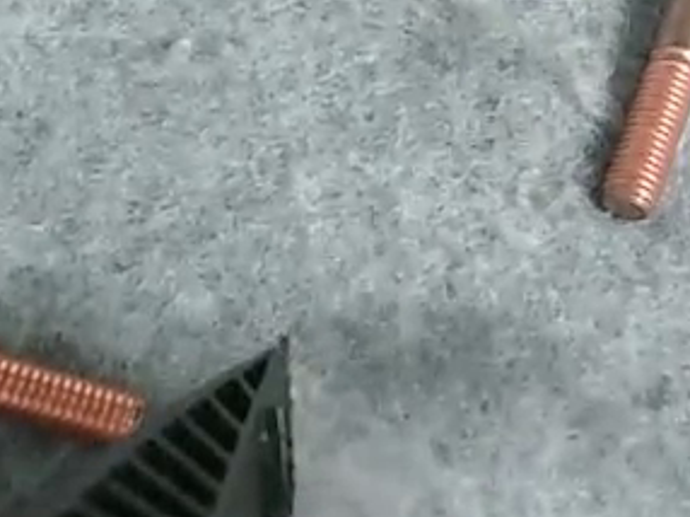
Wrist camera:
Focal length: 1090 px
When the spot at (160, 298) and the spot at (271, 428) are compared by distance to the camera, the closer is the spot at (271, 428).
